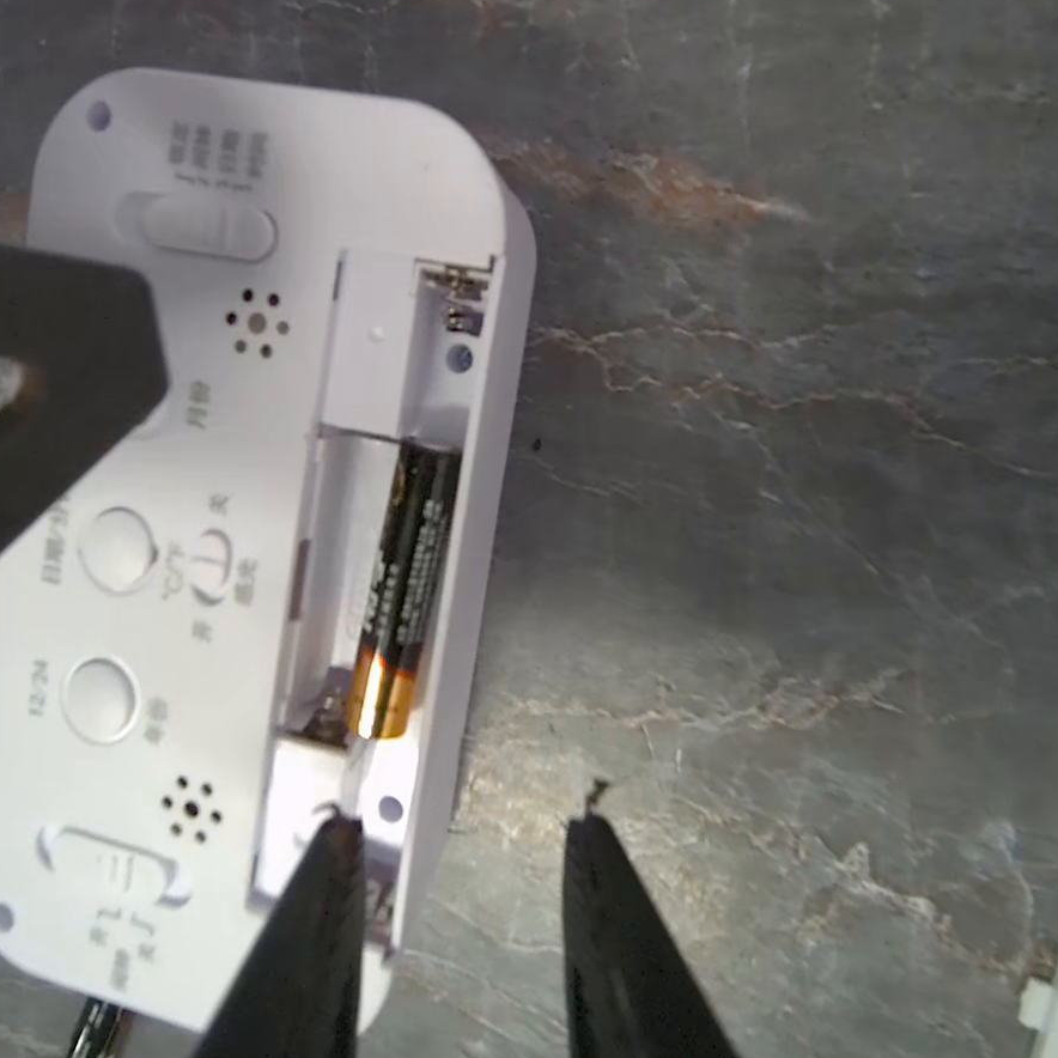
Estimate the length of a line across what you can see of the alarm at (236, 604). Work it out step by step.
Real size ≈ 13.5 cm
Edges: (185, 1026), (300, 87)
Size in the image = sqrt((300 - 185)^2 + (1026 - 87)^2) = 946 px
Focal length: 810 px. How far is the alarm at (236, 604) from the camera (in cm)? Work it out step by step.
Distance = focal length * real size / size in the image = 810 * 13.5 / 946 = 11.6 cm
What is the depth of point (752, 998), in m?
0.157
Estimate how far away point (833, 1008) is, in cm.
15.4
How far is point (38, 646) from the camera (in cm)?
12.8
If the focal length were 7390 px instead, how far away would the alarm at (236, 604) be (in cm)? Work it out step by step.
Distance = focal length * real size / size in the image = 7390 * 13.5 / 946 = 105.5 cm
